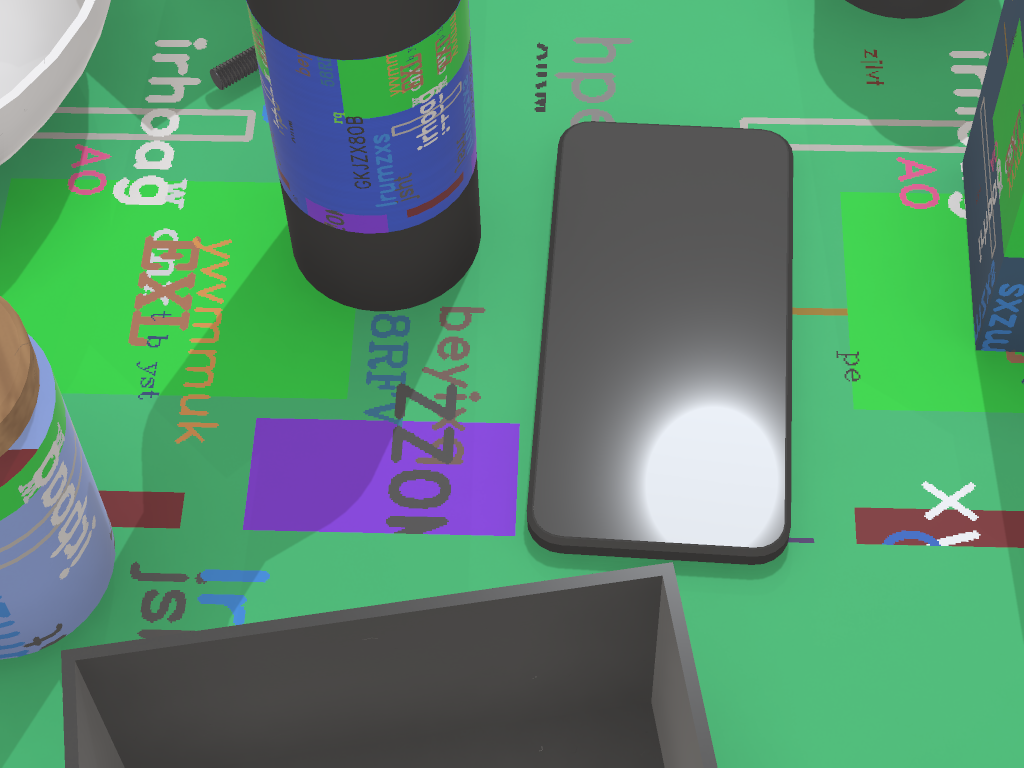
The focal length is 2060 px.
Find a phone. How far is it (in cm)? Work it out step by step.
Pixel: (666, 346)
Edges: (542, 336), (791, 348)
Apparent size = √((791 − 542)² + (348 − 336)²) = 249 px
Actual size ≈ 7.4 cm
Depth = focal length × actual size / apparent size = 2060 × 7.4 / 249 = 61.2 cm
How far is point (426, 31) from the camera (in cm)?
53.8
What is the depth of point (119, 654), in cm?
48.7
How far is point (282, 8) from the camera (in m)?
0.527
